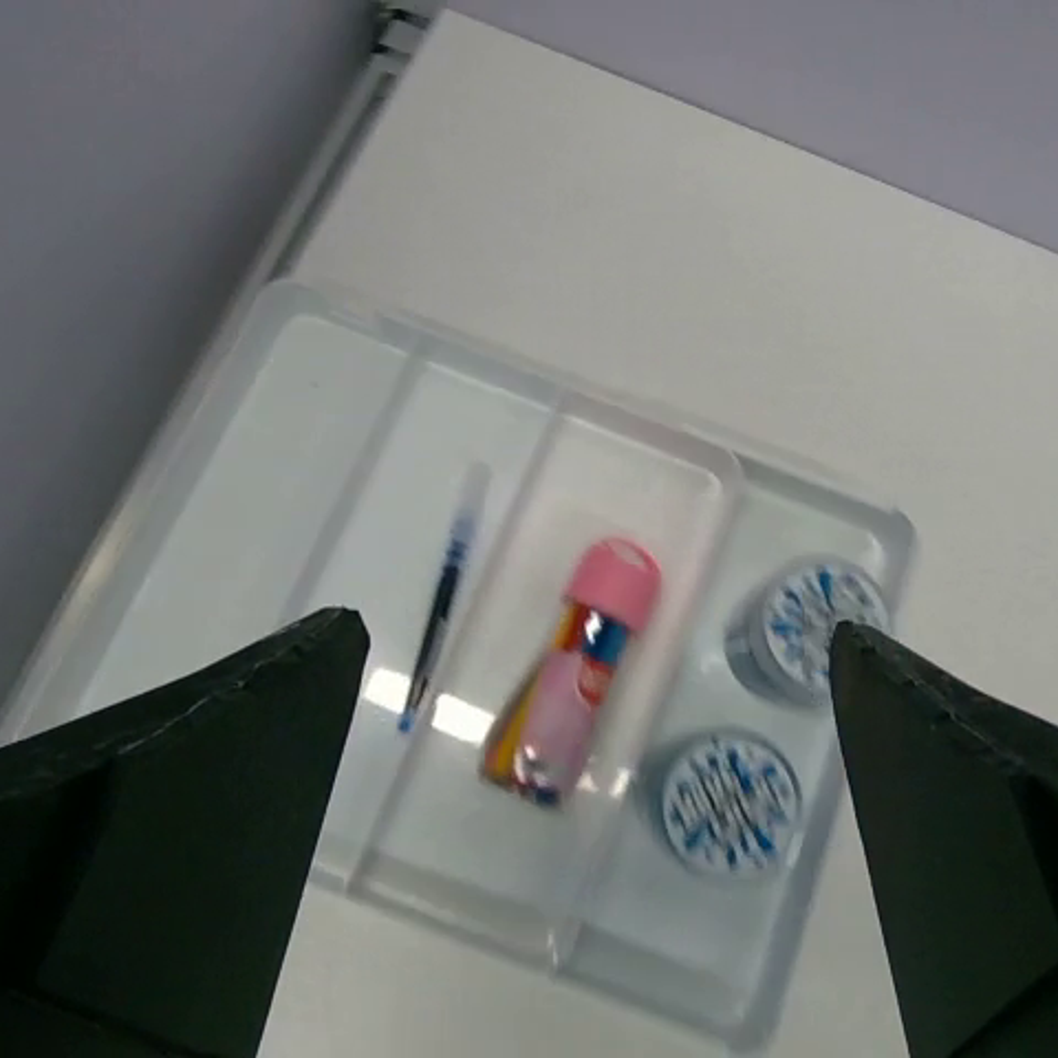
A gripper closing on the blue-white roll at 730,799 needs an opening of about 2.5 inches.
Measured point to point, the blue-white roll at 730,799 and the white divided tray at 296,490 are 10.5 inches apart.
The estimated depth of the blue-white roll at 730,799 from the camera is 14.5 inches.
